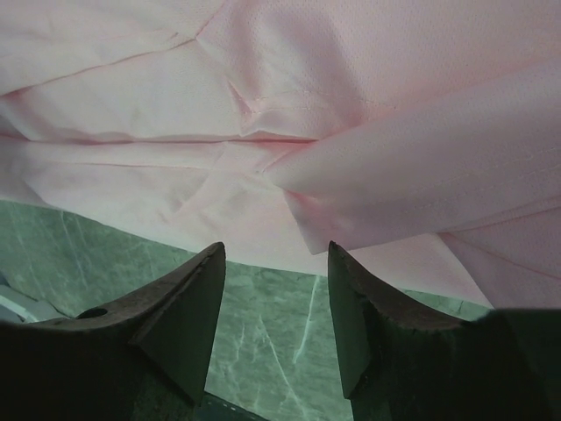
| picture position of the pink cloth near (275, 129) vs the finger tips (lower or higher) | higher |
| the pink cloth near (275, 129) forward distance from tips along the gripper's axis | 2.4in |
